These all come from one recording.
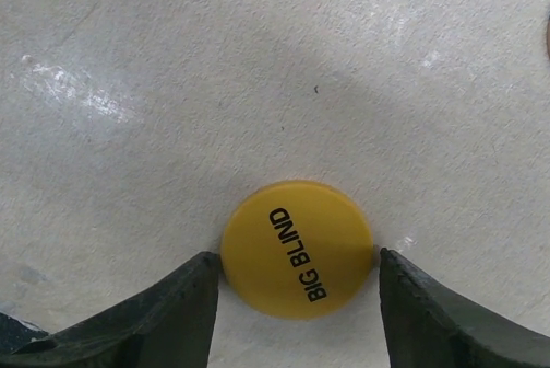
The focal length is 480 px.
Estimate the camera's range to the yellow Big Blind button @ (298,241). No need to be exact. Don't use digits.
one hundred forty-five millimetres
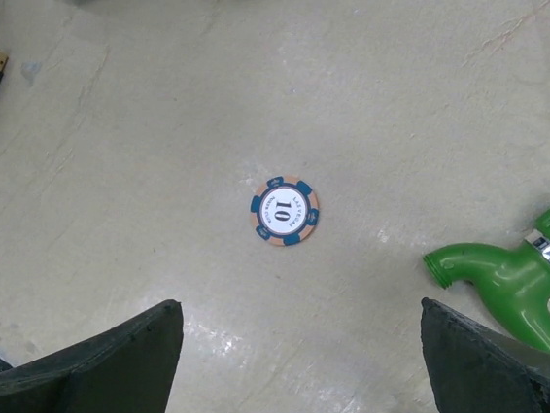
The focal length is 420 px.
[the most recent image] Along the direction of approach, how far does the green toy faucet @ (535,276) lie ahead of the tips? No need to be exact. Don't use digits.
thirty-six millimetres
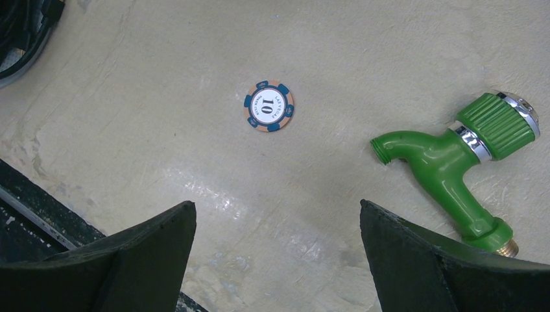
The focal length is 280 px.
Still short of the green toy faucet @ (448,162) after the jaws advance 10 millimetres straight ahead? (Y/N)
Y
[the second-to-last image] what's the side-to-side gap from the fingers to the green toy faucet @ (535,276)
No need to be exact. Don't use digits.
one hundred seven millimetres right
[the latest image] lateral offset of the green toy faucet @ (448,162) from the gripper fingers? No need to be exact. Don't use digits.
one hundred five millimetres right
